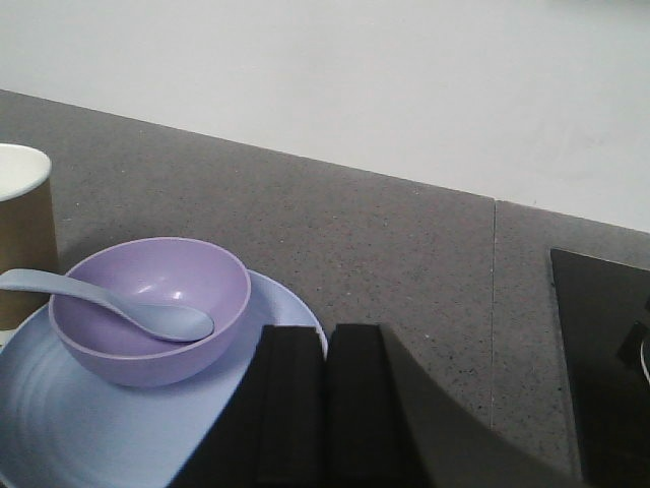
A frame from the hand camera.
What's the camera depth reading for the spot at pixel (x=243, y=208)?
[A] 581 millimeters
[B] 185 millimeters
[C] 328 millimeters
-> A
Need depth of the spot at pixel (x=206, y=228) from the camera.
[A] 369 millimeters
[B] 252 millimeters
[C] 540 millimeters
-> C
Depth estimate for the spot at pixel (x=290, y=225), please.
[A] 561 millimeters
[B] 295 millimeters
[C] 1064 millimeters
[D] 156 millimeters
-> A
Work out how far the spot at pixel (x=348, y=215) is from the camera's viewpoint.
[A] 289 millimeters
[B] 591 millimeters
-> B
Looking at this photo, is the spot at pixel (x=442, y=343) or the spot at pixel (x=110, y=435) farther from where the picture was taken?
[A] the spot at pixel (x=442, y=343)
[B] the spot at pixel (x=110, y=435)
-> A
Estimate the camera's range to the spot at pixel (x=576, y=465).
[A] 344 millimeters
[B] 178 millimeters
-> A
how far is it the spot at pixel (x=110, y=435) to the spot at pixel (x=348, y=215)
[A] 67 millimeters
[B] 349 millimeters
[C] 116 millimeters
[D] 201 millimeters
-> B
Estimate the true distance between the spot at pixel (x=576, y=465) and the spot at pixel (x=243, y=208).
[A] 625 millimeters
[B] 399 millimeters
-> B
